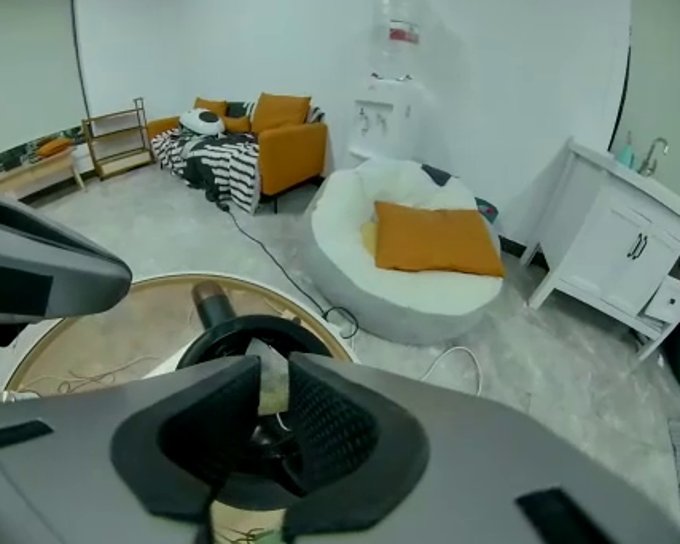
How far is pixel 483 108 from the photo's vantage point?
1162 mm

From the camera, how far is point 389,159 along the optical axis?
119.6 centimetres

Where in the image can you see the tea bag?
(269, 382)

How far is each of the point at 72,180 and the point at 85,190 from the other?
0.34 meters

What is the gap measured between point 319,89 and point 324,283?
4.711 feet

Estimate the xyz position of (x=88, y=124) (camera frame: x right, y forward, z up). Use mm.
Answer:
(-2533, 1319, 1488)

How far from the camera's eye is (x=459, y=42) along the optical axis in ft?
3.23

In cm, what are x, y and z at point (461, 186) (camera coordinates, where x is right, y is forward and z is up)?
(66.5, 123.8, 43.0)

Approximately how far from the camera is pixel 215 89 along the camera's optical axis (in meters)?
1.76

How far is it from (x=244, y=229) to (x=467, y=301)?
3.935ft

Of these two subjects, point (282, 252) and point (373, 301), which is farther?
point (282, 252)

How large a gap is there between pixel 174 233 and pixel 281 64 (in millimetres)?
1534

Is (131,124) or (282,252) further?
(131,124)

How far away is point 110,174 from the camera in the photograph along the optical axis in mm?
1722

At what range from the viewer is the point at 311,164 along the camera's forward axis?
5.448 ft

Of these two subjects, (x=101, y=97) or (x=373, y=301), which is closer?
(x=373, y=301)

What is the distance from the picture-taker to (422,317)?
88.1 centimetres

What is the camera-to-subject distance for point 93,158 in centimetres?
151.5
